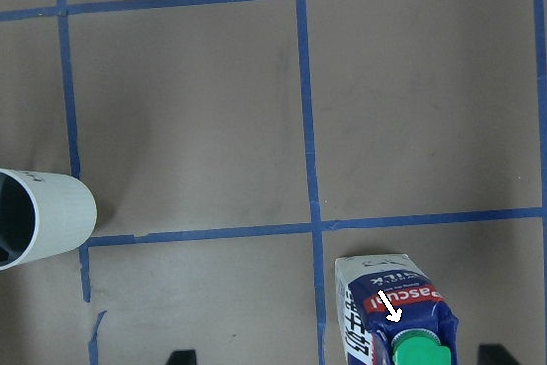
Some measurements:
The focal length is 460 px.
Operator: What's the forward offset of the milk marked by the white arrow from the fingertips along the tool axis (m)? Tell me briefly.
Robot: Roughly 0.136 metres.
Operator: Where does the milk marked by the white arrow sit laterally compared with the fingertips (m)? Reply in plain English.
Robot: 0.051 metres to the right to line up with the milk marked by the white arrow.
